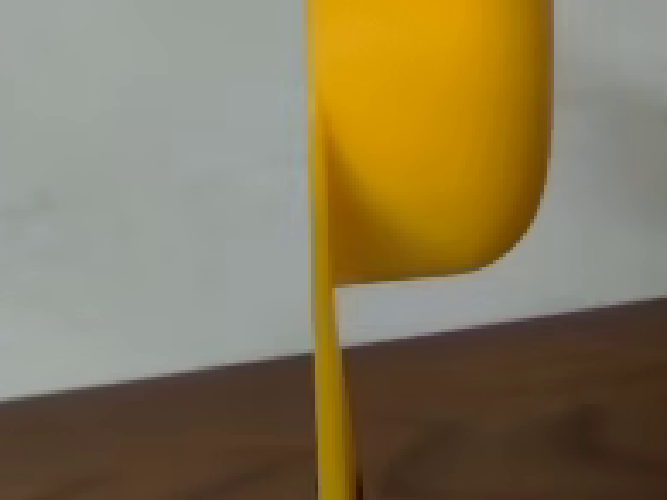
How far is point 258,90 from me, looking through this camera? A rough figure will do.
0.52 m
Which of the two, point 193,460 or point 617,29, is further from the camera?
point 193,460
How much more remote from the camera is point 234,351 than point 603,131? A rough figure will do.
0.11 m
Give me the range from the camera to point 525,440. A rough figure will do.
0.57 m
At what distance from the camera does point 429,494 appear? A rough figure will do.
0.56 m
